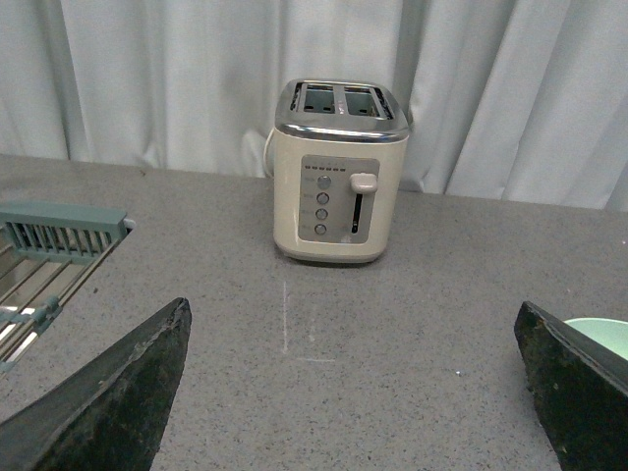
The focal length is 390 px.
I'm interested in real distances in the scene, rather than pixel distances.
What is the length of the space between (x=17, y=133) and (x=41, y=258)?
0.29m

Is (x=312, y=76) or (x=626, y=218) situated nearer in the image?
(x=312, y=76)

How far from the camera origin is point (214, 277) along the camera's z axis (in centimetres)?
48.4

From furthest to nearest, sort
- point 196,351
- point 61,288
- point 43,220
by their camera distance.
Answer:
point 43,220, point 61,288, point 196,351

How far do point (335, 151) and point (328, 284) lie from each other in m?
0.16

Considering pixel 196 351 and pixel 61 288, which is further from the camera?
pixel 61 288

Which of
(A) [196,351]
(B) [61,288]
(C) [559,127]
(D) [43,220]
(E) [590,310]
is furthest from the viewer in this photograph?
(C) [559,127]

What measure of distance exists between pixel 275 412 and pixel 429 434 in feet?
0.43

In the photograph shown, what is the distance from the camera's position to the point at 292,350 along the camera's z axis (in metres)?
0.39

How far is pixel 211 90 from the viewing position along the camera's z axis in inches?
25.46

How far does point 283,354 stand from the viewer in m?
0.39

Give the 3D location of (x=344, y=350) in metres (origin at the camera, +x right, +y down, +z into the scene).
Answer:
(0.031, 0.117, 0.397)

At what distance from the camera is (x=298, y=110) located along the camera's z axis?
0.45 meters

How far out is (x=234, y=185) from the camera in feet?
2.31

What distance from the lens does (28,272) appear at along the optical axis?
0.57 m

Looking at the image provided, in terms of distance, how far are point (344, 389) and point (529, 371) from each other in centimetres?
28.9

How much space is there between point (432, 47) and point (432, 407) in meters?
0.48

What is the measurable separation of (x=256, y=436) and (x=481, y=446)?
0.605 feet

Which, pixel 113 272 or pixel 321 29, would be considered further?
pixel 321 29

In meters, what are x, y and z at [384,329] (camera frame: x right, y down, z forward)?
(0.077, 0.102, 0.426)

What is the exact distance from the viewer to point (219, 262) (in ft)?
1.67

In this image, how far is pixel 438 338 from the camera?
16.53 inches

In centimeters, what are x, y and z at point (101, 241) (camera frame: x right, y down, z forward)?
(-32.3, 1.0, 59.3)
